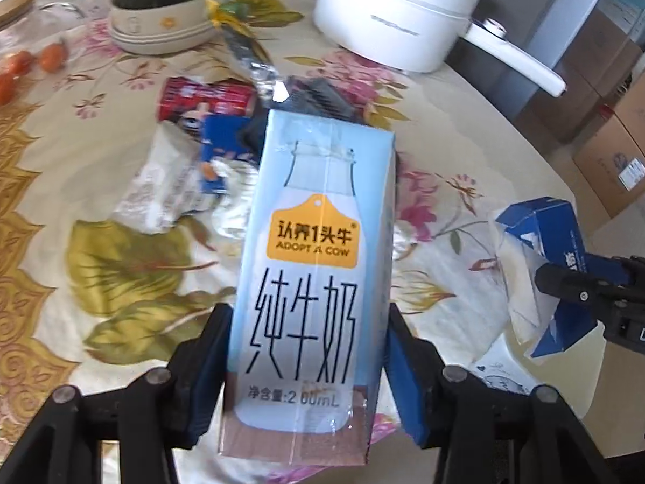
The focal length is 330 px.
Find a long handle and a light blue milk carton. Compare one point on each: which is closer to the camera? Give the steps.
Long handle: at (516, 58), depth ~ 38.3 cm
Light blue milk carton: at (314, 267), depth ~ 9.7 cm
Depths: 9.7 < 38.3
Closer: light blue milk carton
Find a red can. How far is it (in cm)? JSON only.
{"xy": [206, 100], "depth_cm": 25.4}
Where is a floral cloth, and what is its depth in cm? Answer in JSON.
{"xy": [50, 213], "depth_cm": 21.8}
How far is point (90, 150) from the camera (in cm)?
25.6
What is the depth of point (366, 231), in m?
0.102
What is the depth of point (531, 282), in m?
0.164
